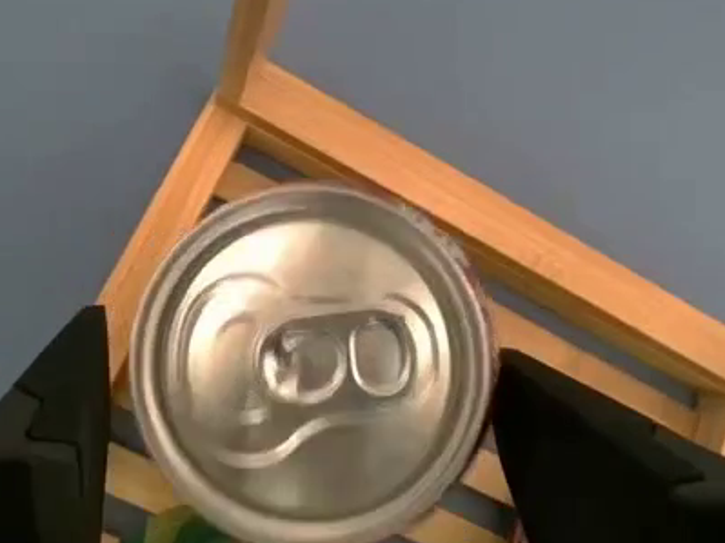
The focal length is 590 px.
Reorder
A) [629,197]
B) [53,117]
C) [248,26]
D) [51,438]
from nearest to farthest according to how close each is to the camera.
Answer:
1. [51,438]
2. [248,26]
3. [53,117]
4. [629,197]

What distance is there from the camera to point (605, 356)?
25.1cm

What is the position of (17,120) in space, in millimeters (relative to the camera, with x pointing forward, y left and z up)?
(191, 119, 52)

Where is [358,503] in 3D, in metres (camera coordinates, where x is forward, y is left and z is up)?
(0.082, 0.001, -0.033)

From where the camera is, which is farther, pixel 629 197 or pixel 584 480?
pixel 629 197

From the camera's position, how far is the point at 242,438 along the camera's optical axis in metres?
0.082

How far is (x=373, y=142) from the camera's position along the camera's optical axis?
20.6 centimetres

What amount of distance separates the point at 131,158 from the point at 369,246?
0.146 m

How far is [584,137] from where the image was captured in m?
0.264

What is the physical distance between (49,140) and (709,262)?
0.277 m

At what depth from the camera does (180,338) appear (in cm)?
8.4

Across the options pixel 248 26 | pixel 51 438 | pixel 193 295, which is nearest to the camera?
pixel 51 438

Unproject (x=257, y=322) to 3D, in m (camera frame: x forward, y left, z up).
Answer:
(0.085, 0.016, -0.007)

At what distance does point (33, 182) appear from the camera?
0.190m

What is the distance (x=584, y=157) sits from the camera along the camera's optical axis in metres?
0.262

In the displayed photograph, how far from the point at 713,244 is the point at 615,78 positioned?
8.6cm

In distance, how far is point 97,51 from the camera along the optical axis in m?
0.203

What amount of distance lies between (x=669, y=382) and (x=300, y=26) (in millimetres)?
210

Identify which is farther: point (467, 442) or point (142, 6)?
point (142, 6)

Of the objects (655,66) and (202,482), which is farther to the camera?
(655,66)

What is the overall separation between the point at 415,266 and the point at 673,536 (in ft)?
0.147

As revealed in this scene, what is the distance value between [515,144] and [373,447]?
0.195 meters

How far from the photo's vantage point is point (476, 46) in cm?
25.3
